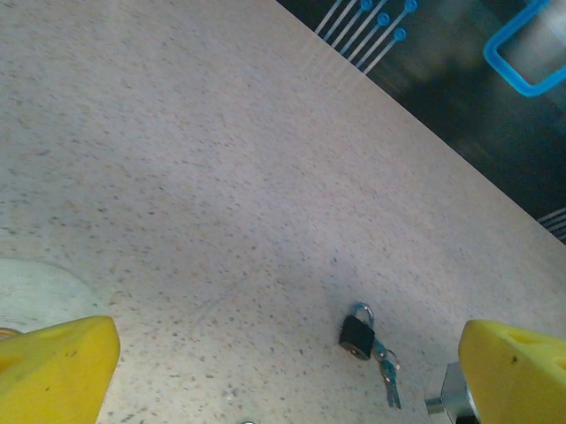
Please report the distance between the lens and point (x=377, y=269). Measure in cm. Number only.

38.6

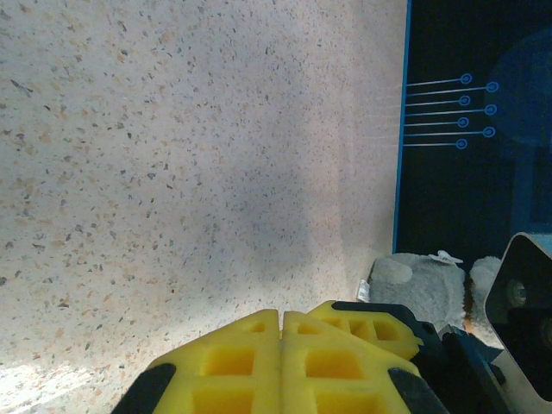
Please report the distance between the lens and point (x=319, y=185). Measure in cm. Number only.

31.6

